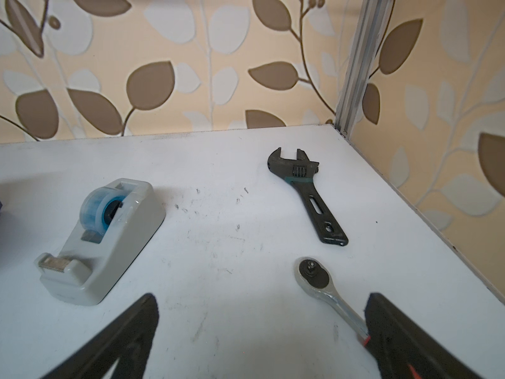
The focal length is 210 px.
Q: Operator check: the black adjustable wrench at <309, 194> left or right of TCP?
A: right
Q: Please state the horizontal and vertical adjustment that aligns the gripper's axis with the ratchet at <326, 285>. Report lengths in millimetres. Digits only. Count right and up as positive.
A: 62, -81
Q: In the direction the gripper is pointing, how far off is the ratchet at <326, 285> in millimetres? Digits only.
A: 75
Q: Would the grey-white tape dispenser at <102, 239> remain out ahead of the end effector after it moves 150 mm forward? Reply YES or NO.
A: NO
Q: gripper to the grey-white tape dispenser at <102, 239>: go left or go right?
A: left
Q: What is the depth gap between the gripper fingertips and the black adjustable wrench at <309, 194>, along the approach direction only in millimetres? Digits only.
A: 196
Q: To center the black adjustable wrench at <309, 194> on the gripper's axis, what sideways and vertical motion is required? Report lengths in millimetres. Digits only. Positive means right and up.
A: 69, -57
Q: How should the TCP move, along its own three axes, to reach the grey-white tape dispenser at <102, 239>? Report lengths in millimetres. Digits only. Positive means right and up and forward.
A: -151, -48, 99
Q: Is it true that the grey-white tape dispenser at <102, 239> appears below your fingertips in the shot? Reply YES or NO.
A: NO
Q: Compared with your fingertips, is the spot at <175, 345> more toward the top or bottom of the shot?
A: bottom
